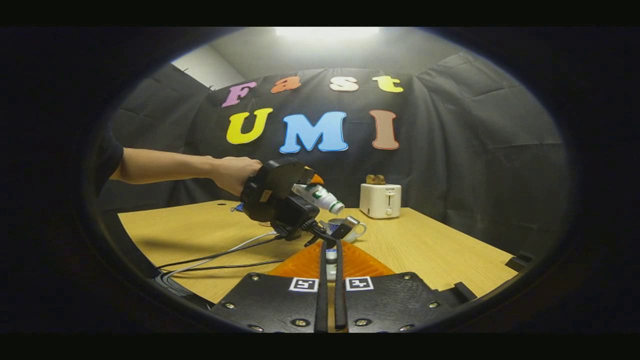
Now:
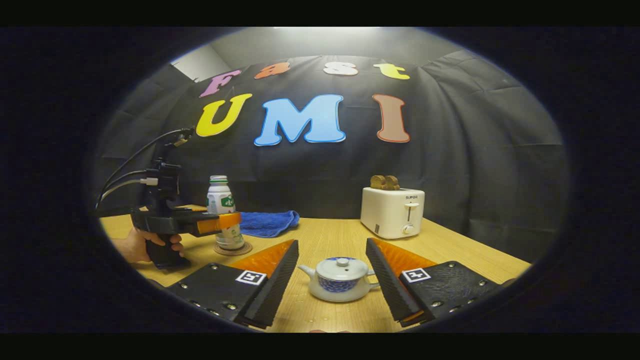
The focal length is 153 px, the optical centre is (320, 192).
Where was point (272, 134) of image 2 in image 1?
[293, 144]
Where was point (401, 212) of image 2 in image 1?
[383, 199]
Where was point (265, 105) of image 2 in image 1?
[285, 119]
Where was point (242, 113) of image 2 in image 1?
[267, 125]
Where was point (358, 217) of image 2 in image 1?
[358, 206]
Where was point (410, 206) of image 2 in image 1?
[389, 195]
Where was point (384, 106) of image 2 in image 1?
[379, 120]
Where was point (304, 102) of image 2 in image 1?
[316, 118]
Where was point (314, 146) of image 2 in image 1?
[325, 153]
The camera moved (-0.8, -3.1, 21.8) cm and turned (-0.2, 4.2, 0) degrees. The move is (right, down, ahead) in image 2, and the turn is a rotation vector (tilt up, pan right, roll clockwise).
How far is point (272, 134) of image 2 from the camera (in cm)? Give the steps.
Same point in image 1: (293, 144)
Lens distortion: too large to triangulate
Estimated depth ≈ 55.4 cm
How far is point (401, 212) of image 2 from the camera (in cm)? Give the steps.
Same point in image 1: (383, 199)
Lens distortion: too large to triangulate
Estimated depth ≈ 35.8 cm
